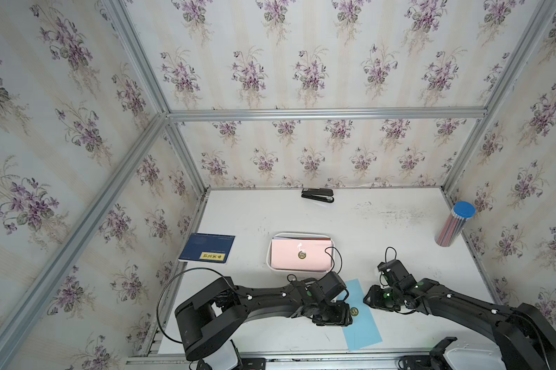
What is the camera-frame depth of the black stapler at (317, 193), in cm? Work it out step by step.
True span ≈ 15.0 cm
Edge pixels: (301, 190), (333, 196)
Span in pixels = √((333 − 301)² + (196 − 190)²) = 33 px
Focal length ≈ 260 px
Depth = focal length × true span / span in pixels = 260 × 15.0 / 33 = 118.2 cm
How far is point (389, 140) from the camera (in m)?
1.098
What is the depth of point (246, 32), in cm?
79.0
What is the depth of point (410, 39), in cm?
81.8
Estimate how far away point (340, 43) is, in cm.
82.2
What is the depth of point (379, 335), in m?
0.819
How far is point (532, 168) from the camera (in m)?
0.808
